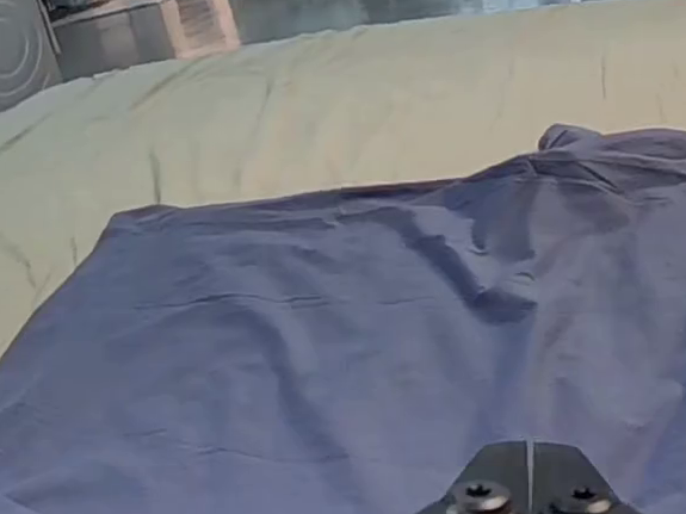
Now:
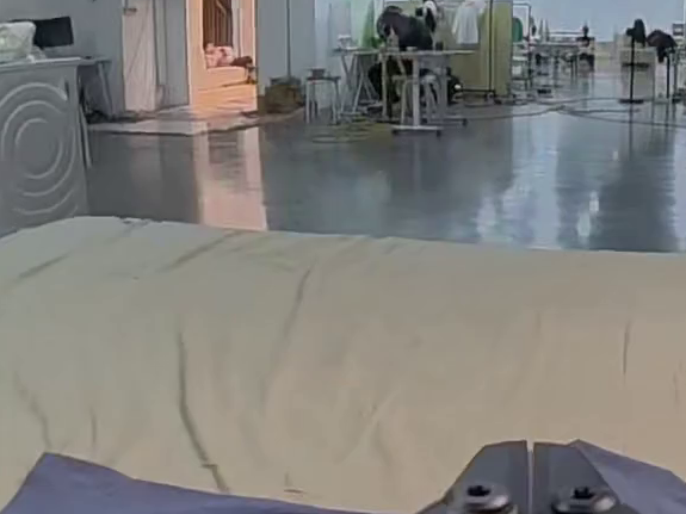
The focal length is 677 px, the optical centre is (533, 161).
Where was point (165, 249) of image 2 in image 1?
[133, 89]
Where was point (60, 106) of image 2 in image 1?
[17, 0]
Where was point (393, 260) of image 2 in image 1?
[360, 44]
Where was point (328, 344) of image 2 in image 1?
[300, 125]
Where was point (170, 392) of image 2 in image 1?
[146, 203]
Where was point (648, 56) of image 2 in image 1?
out of view
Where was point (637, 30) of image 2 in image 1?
out of view
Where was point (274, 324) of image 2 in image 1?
[246, 121]
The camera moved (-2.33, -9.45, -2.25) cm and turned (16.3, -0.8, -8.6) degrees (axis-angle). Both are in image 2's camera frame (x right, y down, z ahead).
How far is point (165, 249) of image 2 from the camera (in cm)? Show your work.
In image 1: (133, 89)
Lens distortion: too large to triangulate
Estimated depth ≈ 119.9 cm
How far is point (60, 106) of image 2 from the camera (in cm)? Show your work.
In image 1: (17, 0)
Lens distortion: too large to triangulate
Estimated depth ≈ 258.2 cm
